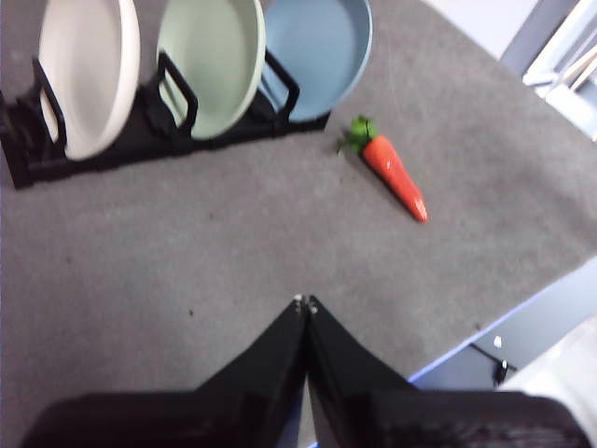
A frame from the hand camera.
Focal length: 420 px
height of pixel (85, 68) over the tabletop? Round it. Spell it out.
three inches
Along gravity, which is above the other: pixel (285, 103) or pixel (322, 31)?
pixel (322, 31)
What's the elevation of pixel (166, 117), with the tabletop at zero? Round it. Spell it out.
one inch
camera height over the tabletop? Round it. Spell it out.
fifteen inches
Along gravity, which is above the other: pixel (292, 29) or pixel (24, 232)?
pixel (292, 29)
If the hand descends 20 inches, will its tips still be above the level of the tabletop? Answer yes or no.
no
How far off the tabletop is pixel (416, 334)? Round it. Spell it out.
zero inches
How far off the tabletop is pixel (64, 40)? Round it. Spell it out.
three inches
